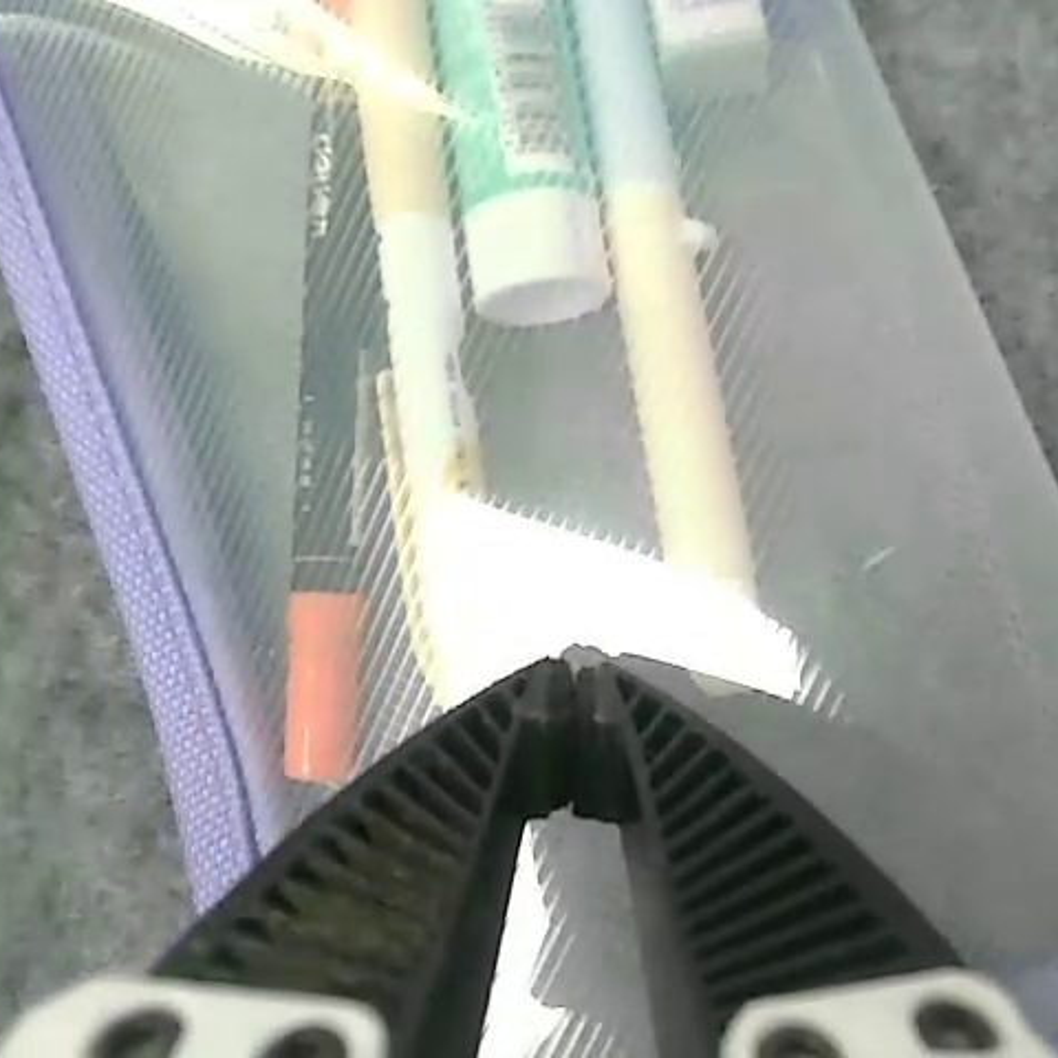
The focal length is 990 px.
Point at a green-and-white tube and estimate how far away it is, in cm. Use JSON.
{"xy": [514, 155], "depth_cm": 15.8}
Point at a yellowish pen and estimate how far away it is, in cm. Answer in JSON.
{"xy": [419, 331], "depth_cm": 15.5}
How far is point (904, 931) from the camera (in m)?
0.086
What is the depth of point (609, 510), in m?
0.149
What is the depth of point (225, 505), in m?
0.151
